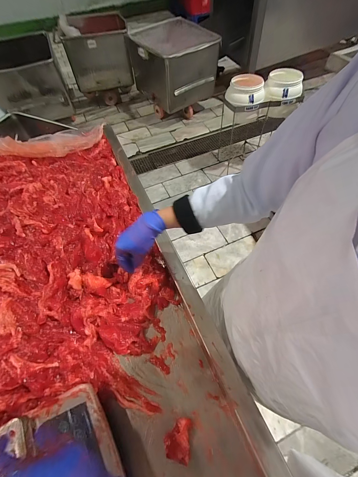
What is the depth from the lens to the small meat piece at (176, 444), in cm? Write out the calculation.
Opposite edges: (182, 417), (179, 463)
Real span parallel to the image plane: about 8.6 cm
Span in the image = sqrt((182 - 179)^2 + (463 - 417)^2) = 46 px
Focal length: about 220 px
Depth = focal length * real span / span in the image = 220 * 8.6 / 46 = 41.1 cm
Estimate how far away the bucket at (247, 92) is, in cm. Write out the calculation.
Opposite edges: (224, 94), (264, 94)
Real span parallel to the image plane: about 27.4 cm
Span in the image = 264 - 224 = 40 px
Depth = focal length * real span / span in the image = 220 * 27.4 / 40 = 150.7 cm
